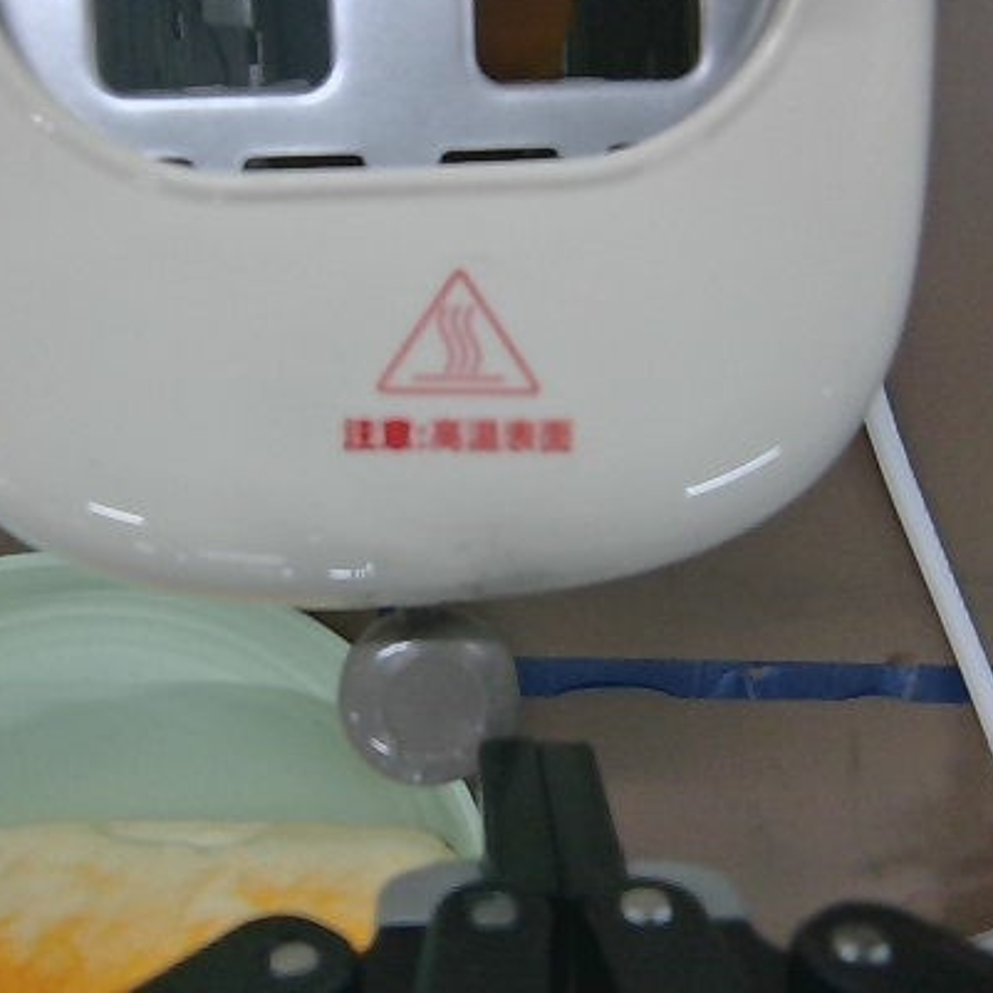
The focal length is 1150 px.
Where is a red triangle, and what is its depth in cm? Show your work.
Position in the image: (459, 350)
Endpoints: (458, 271), (458, 394)
Apparent size = 394 - 271 = 123 px
Real size ≈ 1.4 cm
Depth = focal length × real size / apparent size = 1150 × 1.4 / 123 = 13.1 cm
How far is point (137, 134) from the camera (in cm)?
12.7
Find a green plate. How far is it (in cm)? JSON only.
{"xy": [18, 689], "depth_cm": 27.4}
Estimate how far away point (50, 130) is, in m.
0.124
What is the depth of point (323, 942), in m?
0.107
